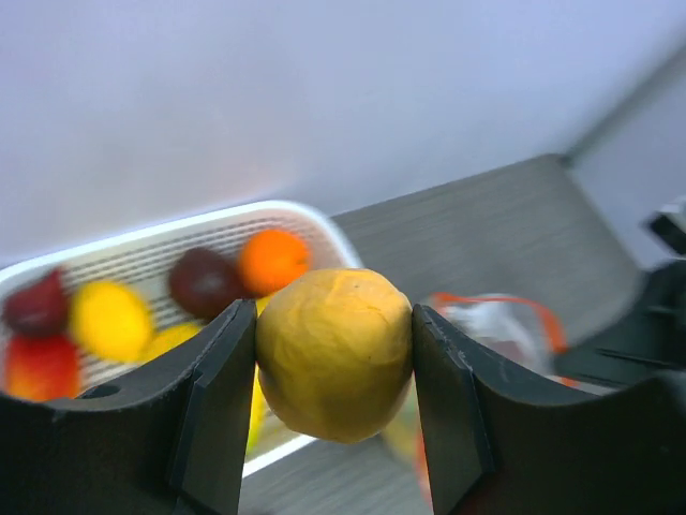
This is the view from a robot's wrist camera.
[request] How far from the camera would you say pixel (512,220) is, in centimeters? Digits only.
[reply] 64.9
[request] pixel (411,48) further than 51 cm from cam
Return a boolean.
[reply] False
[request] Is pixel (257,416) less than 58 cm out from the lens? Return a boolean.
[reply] True
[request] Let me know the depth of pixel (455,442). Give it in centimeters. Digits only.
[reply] 9.2
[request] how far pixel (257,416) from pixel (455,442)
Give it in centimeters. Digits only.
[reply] 29.4
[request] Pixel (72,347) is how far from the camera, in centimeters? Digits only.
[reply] 38.3
